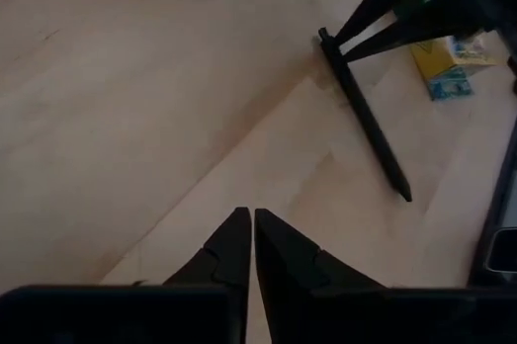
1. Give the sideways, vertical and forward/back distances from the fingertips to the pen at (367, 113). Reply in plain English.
97mm to the right, 13mm up and 145mm forward, relative to the hand.
